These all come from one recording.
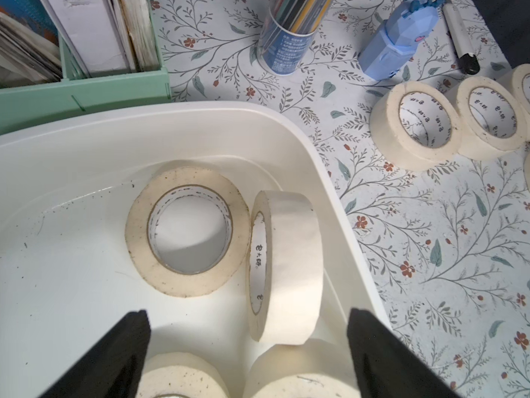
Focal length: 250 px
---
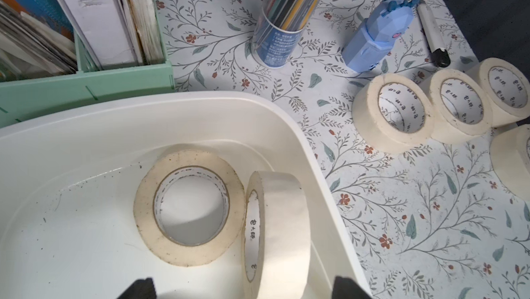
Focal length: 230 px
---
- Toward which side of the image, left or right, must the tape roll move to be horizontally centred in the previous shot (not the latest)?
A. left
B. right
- A
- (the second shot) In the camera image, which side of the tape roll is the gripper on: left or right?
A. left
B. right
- A
